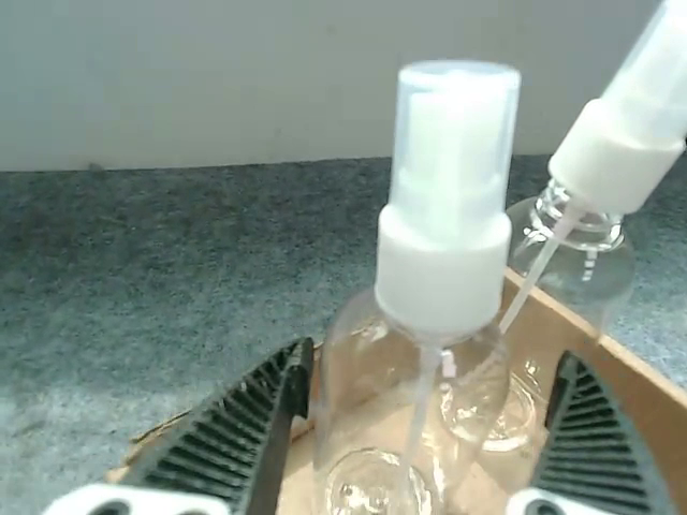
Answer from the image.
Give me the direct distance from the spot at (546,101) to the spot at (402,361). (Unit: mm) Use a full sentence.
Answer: As the crow flies, the spot at (546,101) to the spot at (402,361) is 292 mm.
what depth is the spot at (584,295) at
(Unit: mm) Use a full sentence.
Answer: The spot at (584,295) has a depth from the camera of 130 mm.
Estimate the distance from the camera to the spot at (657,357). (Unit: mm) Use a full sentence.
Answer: Along the camera's viewing axis, the spot at (657,357) is 220 mm out.
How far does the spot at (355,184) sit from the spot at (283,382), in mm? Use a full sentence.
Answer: A straight line from the spot at (283,382) to the spot at (355,184) would be 214 mm long.
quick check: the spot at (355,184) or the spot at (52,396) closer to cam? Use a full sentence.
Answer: Out of the spot at (355,184) and the spot at (52,396), closest to the camera is the spot at (52,396).
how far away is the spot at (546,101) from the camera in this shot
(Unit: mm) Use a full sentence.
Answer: The distance from the camera to the spot at (546,101) comes out to 332 mm.
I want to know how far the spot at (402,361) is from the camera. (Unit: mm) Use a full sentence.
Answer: The depth of the spot at (402,361) is 98 mm.
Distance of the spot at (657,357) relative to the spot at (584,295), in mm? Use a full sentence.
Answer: A string stretched from the spot at (584,295) to the spot at (657,357) would measure 123 mm.
